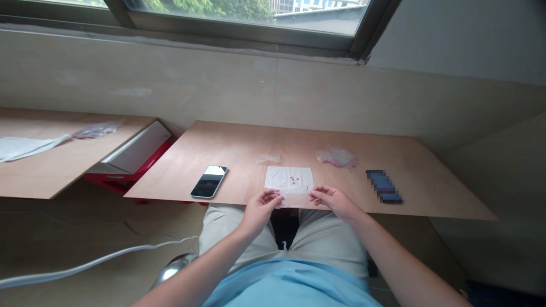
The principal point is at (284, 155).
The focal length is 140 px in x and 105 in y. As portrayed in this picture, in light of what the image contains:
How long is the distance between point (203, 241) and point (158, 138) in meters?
0.693

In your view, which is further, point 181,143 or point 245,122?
point 245,122

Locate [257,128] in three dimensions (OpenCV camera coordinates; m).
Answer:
(-0.140, -0.188, 0.718)

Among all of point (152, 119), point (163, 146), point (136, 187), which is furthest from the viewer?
point (163, 146)

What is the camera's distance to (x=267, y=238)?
422mm

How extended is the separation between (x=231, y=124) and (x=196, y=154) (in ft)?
0.917

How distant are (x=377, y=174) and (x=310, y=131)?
393mm

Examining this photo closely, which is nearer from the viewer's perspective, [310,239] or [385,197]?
[310,239]

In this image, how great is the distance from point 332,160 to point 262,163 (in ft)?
0.956

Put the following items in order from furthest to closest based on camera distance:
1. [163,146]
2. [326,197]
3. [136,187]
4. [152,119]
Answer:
[163,146]
[152,119]
[136,187]
[326,197]

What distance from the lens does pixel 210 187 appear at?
457mm

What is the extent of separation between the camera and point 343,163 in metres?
0.582

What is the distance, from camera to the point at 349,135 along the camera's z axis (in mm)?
738

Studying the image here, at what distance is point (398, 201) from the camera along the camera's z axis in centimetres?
48.2

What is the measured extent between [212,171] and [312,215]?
1.347 ft

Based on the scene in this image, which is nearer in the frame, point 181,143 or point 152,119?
point 181,143

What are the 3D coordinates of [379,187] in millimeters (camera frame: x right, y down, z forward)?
(343, 152, 504)

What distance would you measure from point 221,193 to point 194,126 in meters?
0.493

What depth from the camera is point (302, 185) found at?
1.620 ft

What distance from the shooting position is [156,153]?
0.710m

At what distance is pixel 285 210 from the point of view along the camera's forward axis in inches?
39.71

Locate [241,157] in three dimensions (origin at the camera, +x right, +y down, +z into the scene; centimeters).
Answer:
(-17.8, 1.3, 57.0)

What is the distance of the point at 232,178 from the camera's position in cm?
49.9
